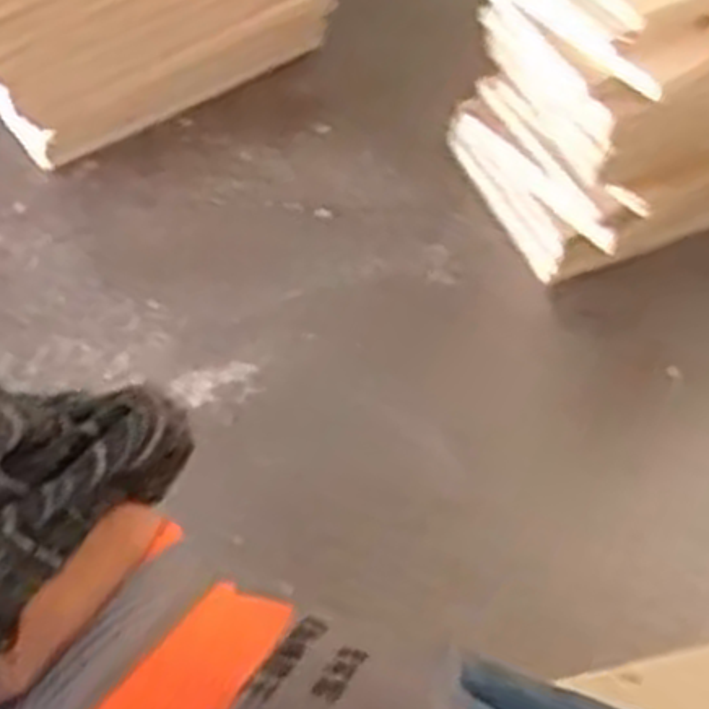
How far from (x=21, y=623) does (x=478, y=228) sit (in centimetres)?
39.9

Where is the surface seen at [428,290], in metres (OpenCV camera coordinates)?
(0.038, -0.033, 0.666)

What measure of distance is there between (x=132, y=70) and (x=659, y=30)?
330mm

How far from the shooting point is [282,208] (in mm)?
716

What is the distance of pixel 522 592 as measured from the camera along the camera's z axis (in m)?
0.567

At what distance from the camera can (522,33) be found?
598 millimetres

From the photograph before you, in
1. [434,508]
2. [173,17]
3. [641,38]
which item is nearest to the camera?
[641,38]

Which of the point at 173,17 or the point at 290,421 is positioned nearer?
the point at 290,421

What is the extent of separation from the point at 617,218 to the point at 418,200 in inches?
5.17

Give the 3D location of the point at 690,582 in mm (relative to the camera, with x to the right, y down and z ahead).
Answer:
(144, 98, 557)

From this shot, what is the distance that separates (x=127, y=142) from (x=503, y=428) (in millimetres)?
293

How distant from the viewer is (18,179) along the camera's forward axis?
75.2cm

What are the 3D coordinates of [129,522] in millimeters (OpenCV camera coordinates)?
(-62, 47, 371)

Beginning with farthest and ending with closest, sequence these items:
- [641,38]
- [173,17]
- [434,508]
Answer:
[173,17] > [434,508] > [641,38]

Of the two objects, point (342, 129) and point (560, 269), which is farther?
point (342, 129)

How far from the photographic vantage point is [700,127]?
595 mm

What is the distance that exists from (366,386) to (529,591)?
0.132 m

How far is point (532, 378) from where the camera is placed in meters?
0.636

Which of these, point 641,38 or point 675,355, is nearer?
point 641,38

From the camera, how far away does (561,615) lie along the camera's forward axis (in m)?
0.560

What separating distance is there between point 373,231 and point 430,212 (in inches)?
1.29

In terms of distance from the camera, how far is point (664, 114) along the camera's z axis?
574mm

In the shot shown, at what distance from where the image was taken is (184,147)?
75.0 cm
